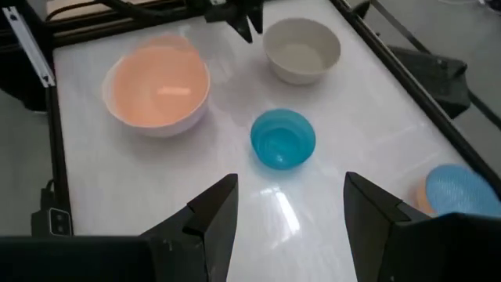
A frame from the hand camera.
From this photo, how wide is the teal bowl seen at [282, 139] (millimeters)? around 123 mm
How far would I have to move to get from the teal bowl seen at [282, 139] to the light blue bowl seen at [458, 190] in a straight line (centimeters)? around 31.9 cm
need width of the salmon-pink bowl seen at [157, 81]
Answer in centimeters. around 18.6 cm
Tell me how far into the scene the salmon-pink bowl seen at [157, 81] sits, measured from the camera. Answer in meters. around 0.504 m
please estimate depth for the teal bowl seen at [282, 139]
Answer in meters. around 0.516 m
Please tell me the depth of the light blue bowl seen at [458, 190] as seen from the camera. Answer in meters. around 0.433 m
